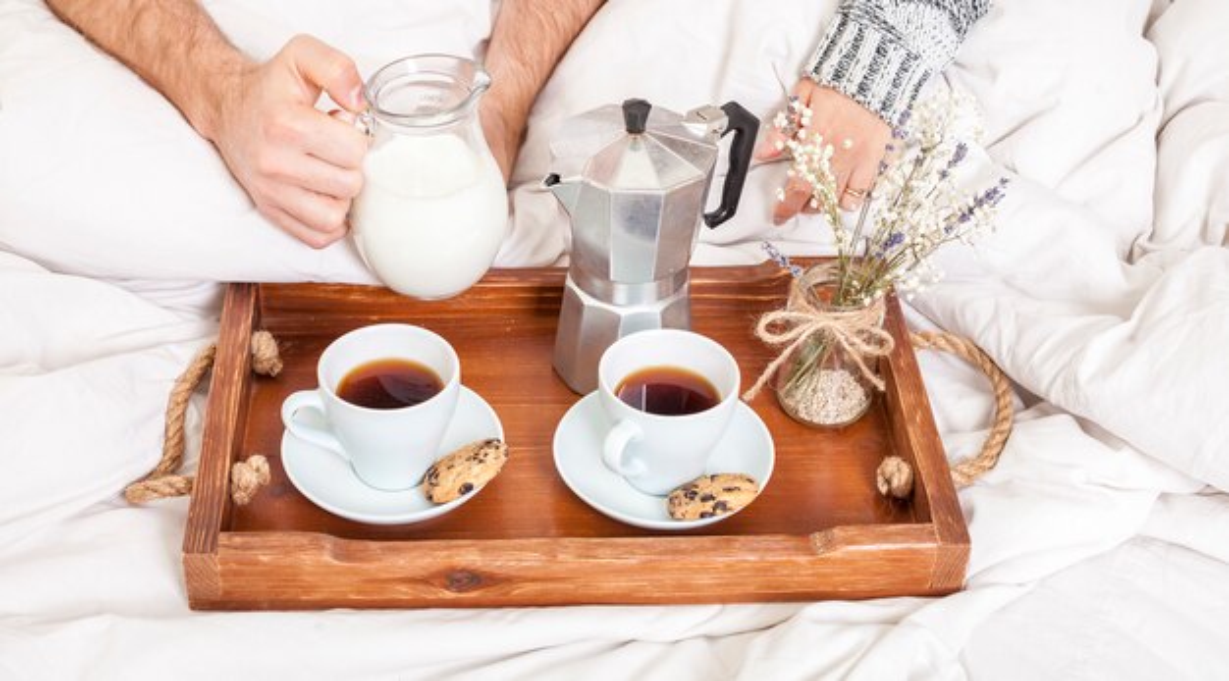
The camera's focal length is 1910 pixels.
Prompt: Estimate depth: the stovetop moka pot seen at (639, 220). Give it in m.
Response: It's roughly 1.209 metres from the lens.

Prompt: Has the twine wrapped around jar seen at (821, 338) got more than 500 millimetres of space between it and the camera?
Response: yes

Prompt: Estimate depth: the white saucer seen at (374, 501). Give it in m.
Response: Roughly 1.194 metres.

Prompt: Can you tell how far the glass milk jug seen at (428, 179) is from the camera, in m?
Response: Depth: 1.240 metres.

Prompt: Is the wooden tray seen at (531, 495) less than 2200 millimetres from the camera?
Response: yes

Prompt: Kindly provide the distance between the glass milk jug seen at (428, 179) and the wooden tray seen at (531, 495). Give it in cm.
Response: Approximately 21.6 centimetres.

